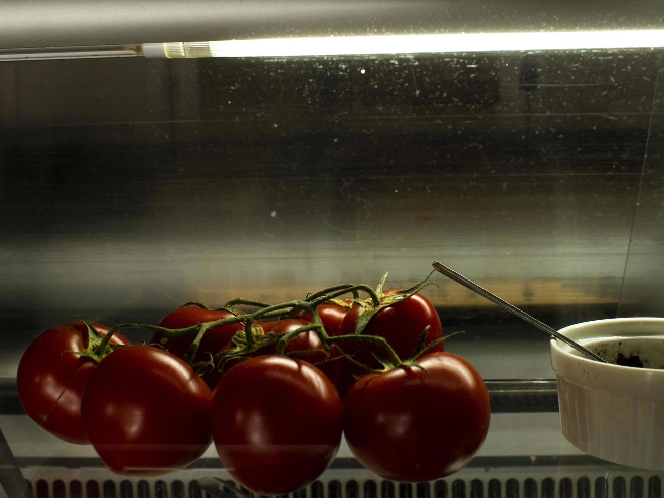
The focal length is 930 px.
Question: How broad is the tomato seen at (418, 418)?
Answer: The tomato seen at (418, 418): about 68 millimeters.

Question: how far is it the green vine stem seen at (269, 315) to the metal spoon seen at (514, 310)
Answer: Approximately 133 millimeters.

